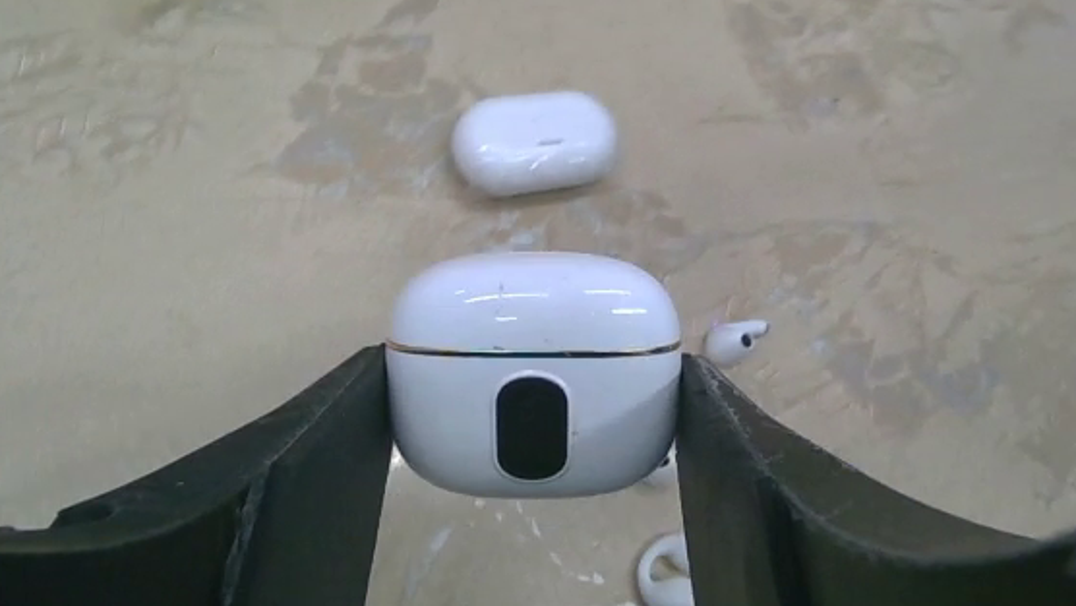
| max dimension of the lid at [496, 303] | 0.048 meters |
